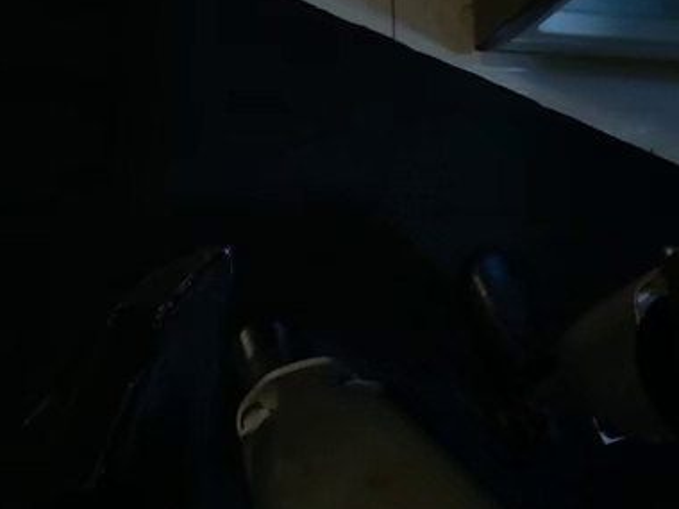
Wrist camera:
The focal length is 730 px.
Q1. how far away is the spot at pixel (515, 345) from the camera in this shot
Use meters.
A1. approx. 0.644 meters

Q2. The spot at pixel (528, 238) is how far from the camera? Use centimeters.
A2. approx. 70.1 centimeters

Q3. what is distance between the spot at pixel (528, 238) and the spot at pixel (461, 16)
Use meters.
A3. approx. 0.228 meters

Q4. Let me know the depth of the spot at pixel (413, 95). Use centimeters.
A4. approx. 68.0 centimeters

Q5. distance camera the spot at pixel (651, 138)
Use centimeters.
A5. approx. 74.6 centimeters

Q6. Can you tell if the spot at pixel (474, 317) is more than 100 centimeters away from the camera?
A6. no

